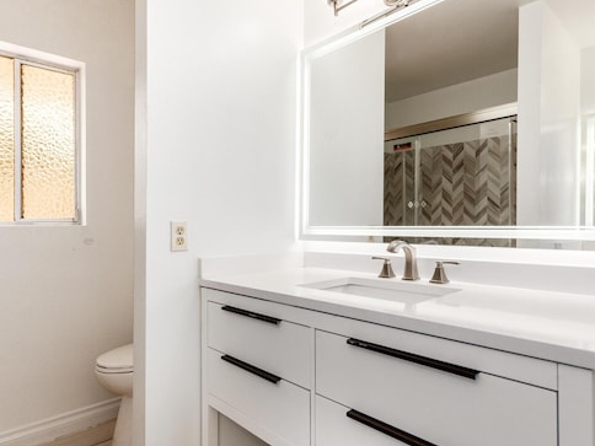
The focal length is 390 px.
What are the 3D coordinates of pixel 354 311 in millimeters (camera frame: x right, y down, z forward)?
(141, 221, 993)

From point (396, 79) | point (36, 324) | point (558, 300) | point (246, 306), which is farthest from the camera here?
point (36, 324)

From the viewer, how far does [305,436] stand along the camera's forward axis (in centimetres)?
112

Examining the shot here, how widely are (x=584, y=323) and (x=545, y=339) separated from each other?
0.63ft

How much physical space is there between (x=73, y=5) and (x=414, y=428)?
105 inches

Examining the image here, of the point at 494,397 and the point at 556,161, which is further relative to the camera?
the point at 556,161

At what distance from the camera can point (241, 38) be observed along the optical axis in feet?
5.42

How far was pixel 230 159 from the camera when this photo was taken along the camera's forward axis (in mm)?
1616

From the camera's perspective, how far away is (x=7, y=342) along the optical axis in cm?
199

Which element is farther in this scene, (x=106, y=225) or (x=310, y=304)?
(x=106, y=225)

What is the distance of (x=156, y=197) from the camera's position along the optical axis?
1.39 metres

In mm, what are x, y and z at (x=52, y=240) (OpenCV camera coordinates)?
(-1359, 94, 2142)

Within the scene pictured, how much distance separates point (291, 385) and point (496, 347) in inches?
24.2

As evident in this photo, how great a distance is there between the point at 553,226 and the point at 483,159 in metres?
0.31

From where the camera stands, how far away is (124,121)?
7.96ft

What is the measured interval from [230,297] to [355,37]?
48.9 inches

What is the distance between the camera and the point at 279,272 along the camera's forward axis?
174cm

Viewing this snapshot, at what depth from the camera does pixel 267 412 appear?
124cm

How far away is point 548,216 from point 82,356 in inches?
94.1

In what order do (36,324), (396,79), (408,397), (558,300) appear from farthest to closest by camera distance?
(36,324), (396,79), (558,300), (408,397)

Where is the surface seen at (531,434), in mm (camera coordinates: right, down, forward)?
(408, 369, 708)

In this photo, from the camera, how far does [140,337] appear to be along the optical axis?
140 centimetres

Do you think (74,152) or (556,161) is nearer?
(556,161)
